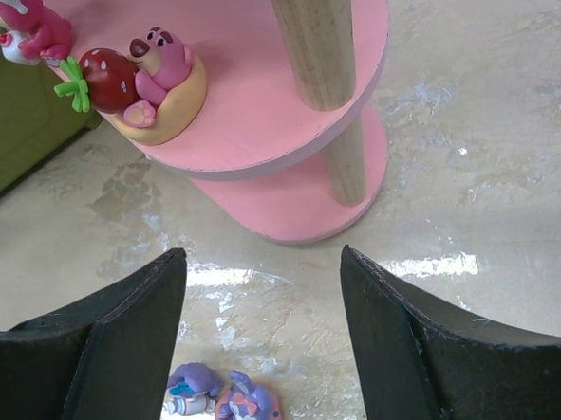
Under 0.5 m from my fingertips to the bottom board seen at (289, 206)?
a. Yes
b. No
a
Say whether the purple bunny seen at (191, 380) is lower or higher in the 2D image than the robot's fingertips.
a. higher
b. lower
b
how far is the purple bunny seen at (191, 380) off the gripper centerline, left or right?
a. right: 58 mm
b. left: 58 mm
b
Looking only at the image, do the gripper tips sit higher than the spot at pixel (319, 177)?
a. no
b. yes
a
